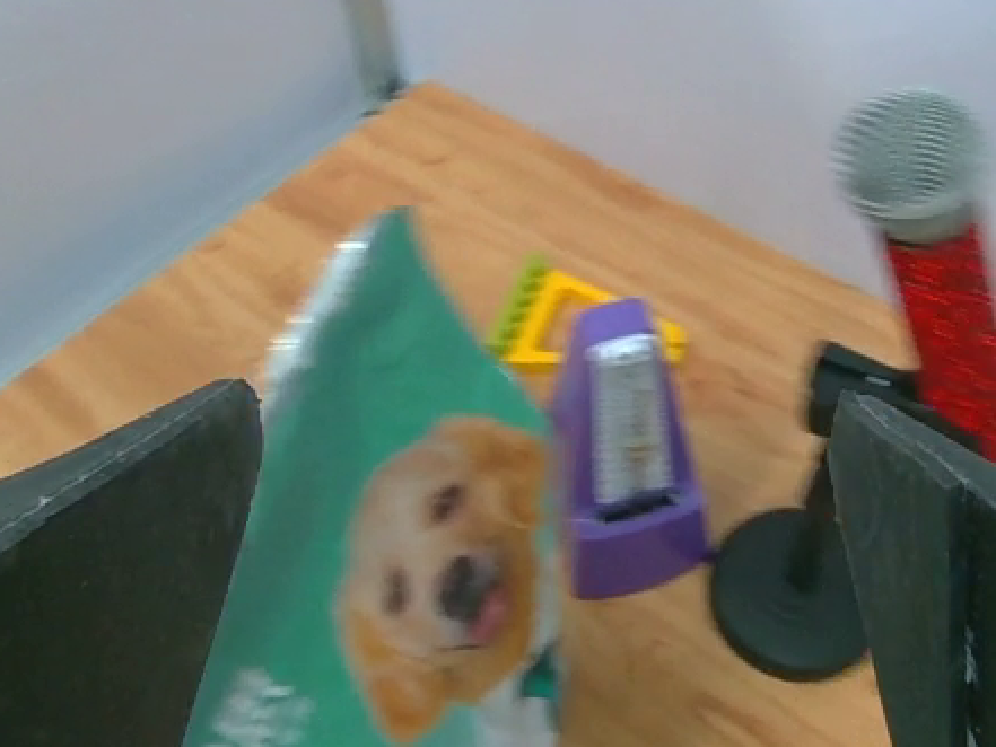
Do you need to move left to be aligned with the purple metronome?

Nope

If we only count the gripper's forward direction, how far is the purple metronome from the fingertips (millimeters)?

Around 193mm

